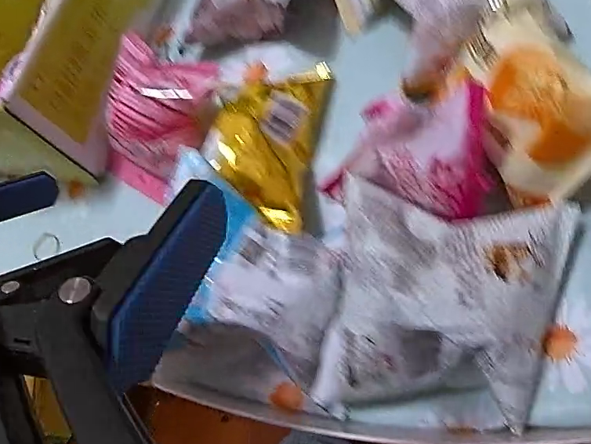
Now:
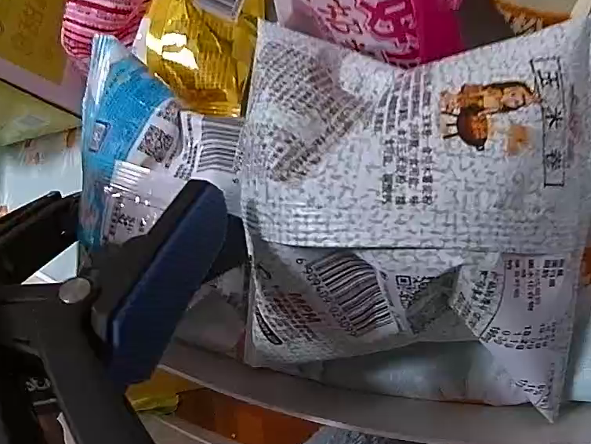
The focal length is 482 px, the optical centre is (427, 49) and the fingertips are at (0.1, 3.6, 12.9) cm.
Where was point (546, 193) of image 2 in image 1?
[533, 304]
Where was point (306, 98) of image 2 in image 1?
[400, 240]
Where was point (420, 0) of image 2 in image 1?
[467, 184]
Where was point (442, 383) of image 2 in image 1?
[445, 415]
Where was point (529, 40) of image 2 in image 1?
[527, 216]
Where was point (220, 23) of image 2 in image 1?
[280, 149]
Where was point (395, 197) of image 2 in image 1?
[464, 302]
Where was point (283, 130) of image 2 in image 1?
[392, 259]
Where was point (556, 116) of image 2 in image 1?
[540, 263]
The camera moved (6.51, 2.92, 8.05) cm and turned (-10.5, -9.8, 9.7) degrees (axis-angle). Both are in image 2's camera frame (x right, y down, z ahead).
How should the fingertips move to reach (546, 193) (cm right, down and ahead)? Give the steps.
Match in image 1: (533, 304)
Lens distortion: too large to triangulate
Depth by eye ≈ 11.0 cm
Right of the camera ≈ 2.9 cm
Down from the camera ≈ 3.5 cm
Offset = (right, down, depth) − fingertips = (2.9, 3.5, 11.0) − (0.1, 3.6, 12.9) = (2.8, -0.1, -1.9) cm
Between the fingers? maybe
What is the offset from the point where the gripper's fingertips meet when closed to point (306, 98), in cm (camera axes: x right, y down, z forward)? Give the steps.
Match in image 1: (400, 240)
Lens distortion: small
With the camera's turn undone = (400, 240) rotated by (10.5, 9.8, -9.7) degrees = (506, 140)
Shift in x = 506 − 306 = 200 px
Pixels from centre = 506 − 427 = 79 px
Depth = (focal length × move right − pixels from centre × move ahead) ÷ shift = (482 × 6.51 − 79 × 8.05) ÷ 200 = (3137.82 − 635.95) ÷ 200 = 2501.87 ÷ 200 = 12.5 cm
Right of the camera = (x − centre x) × depth ÷ focal length = (306 − 427) × 12.5 ÷ 482 = -3.1 cm
Down from the camera = (y − centre y) × depth ÷ focal length = (98 − 49) × 12.5 ÷ 482 = 1.3 cm
Offset = (right, down, depth) − fingertips = (-3.1, 1.3, 12.5) − (0.1, 3.6, 12.9) = (-3.2, -2.3, -0.4) cm
Between the fingers? no
